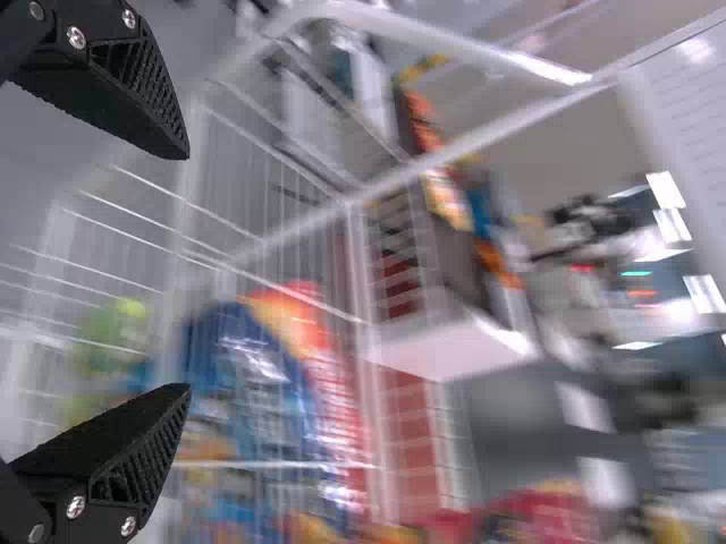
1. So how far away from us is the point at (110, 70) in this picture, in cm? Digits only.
11.1
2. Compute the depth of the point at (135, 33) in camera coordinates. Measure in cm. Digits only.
11.8
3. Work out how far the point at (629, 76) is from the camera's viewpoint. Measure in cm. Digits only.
44.7
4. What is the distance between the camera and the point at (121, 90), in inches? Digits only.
4.5
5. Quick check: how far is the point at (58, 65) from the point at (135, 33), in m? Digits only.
0.025
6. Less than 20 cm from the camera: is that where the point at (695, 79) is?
Nope.
